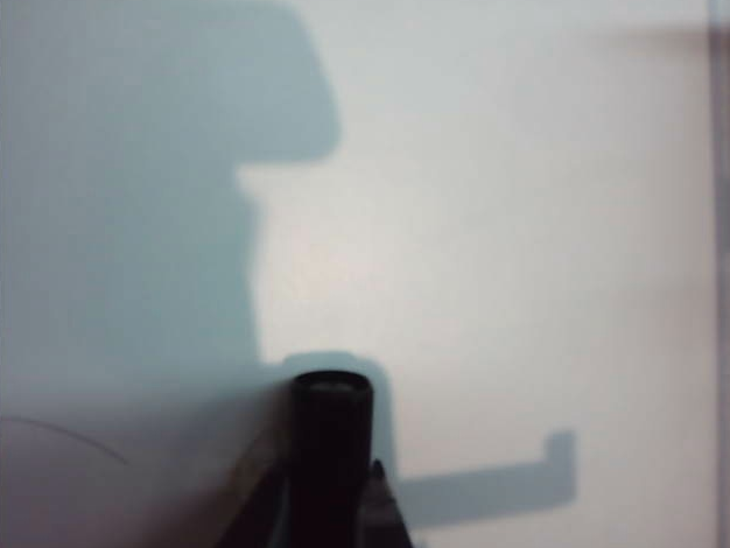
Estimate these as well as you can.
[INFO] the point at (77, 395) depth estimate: 9.9 centimetres
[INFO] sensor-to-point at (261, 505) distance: 8.4 centimetres
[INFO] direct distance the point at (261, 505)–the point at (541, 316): 6.9 centimetres
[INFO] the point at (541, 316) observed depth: 11.6 centimetres
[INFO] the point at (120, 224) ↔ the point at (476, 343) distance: 7.4 centimetres
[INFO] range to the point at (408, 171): 10.6 centimetres
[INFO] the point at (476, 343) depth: 11.3 centimetres
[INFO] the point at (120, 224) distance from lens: 9.7 centimetres
